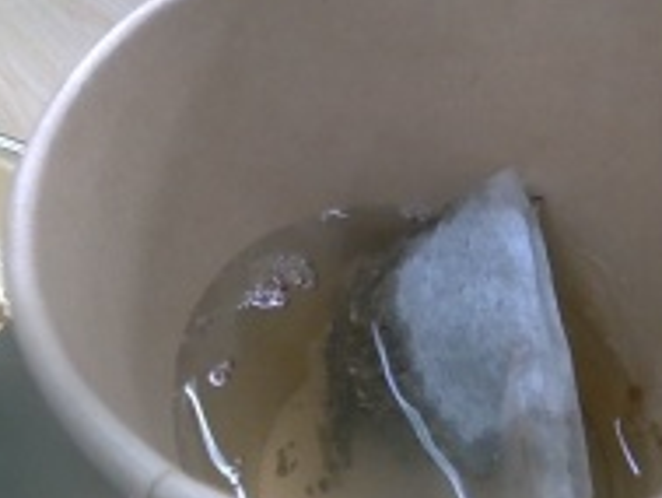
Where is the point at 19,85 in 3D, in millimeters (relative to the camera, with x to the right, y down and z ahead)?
(-162, -85, 392)

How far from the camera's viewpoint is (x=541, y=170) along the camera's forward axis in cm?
11.5

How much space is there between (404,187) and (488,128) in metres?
0.019

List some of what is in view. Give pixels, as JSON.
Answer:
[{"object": "wet tea bag", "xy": [478, 348]}]

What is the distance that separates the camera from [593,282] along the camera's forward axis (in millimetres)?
118

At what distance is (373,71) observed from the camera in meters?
0.108

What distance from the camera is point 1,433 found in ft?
0.238

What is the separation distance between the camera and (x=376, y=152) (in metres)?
0.121

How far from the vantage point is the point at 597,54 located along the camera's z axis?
0.094 metres

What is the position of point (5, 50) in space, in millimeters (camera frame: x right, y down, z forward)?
(-177, -108, 408)

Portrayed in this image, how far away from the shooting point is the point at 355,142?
0.118 meters

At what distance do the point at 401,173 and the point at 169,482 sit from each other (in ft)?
0.269

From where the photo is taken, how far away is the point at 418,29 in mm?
102
